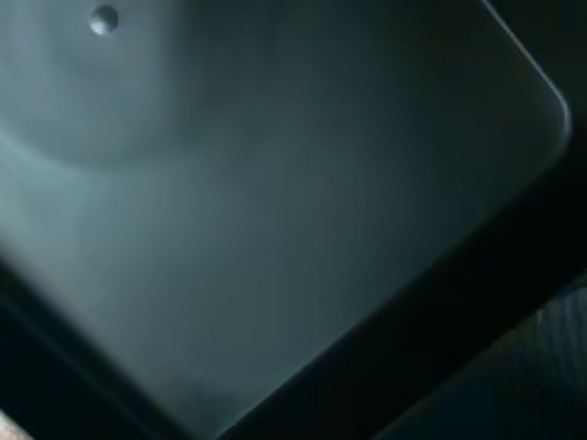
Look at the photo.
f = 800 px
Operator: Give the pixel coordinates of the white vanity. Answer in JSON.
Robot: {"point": null}
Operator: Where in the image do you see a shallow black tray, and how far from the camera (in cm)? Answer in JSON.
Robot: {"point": [67, 89], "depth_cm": 23.0}
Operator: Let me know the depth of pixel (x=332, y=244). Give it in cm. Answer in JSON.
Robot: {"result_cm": 25.9}
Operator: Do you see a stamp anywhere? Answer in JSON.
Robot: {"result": false}
